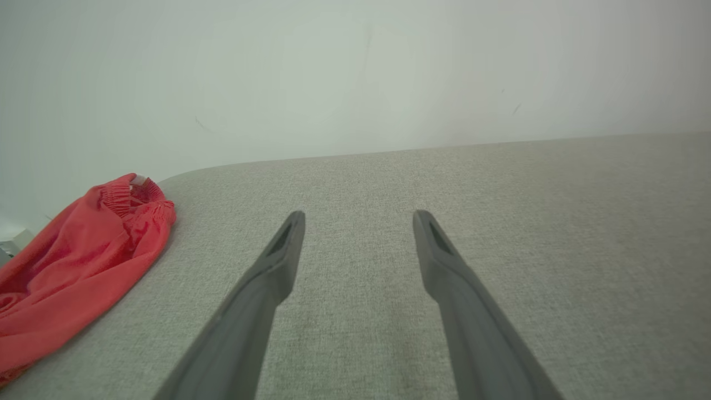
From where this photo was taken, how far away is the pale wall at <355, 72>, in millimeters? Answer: Approximately 450 millimeters.
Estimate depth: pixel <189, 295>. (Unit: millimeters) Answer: 187 millimeters, roughly.
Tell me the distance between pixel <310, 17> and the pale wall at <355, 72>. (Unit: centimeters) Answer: Around 10.4 centimeters, point to point.
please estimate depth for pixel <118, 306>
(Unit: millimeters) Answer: About 187 millimeters from the camera.
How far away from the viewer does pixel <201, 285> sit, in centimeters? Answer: 19.2 centimeters.
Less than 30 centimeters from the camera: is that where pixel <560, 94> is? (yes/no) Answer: no
